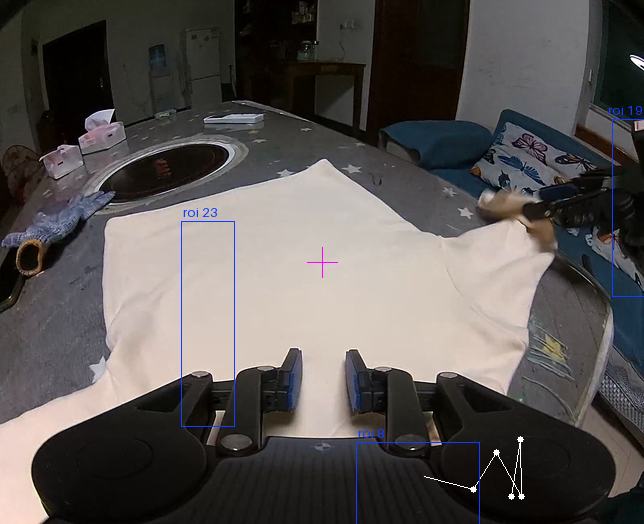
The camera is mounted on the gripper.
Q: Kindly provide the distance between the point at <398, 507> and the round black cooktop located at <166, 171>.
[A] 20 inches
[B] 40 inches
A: A
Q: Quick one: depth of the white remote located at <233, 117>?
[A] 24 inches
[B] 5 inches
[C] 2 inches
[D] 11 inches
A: A
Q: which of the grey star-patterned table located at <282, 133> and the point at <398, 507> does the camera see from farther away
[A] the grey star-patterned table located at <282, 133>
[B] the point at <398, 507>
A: A
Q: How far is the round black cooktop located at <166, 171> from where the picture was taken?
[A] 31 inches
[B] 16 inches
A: B
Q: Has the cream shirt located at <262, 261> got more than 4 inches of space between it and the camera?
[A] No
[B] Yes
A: B
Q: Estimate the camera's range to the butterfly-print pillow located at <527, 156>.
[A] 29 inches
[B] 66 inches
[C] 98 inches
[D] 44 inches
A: D
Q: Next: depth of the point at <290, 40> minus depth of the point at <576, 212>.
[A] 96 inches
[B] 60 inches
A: A
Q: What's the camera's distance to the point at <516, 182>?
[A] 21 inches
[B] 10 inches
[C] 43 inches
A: C
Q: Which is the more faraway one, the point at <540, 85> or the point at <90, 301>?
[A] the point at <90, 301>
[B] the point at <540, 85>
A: B
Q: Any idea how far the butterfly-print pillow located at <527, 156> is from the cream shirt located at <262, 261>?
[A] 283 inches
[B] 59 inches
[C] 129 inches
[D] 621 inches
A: B
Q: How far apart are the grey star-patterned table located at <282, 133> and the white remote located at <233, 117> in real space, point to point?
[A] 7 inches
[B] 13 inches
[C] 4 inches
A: A
